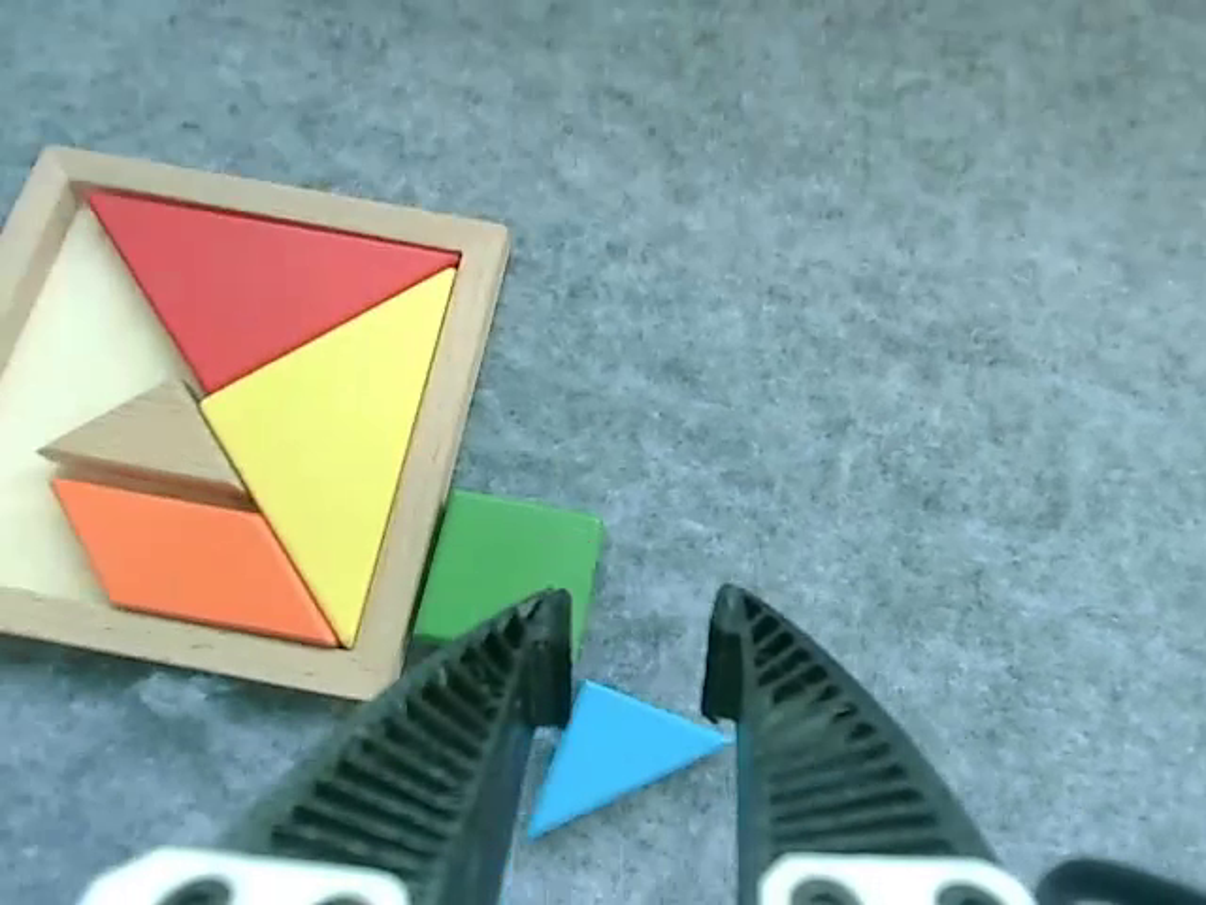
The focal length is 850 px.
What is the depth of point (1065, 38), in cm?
26.1
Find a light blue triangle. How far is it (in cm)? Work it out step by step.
Location: (622, 743)
Opposite edges: (581, 686), (630, 790)
Apparent size = sqrt((630 - 581)^2 + (790 - 686)^2) = 115 px
Physical size ≈ 2.3 cm
Depth = focal length * physical size / apparent size = 850 * 2.3 / 115 = 17.0 cm
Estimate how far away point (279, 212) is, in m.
0.215
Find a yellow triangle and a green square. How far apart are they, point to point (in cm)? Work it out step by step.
Yellow triangle: pixel (311, 428), depth ≈ 19.5 cm
Green square: pixel (504, 551), depth ≈ 19.1 cm
Difference in the image plane ≈ 5.3 cm
Depth difference = 19.5 - 19.1 = 0.4 cm
Straight-line distance = sqrt(difference in the image plane^2 + depth difference^2) = sqrt(5.3^2 + 0.4^2) = 5.3 cm
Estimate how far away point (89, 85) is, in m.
0.235
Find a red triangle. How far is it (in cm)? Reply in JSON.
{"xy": [240, 287], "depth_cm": 20.6}
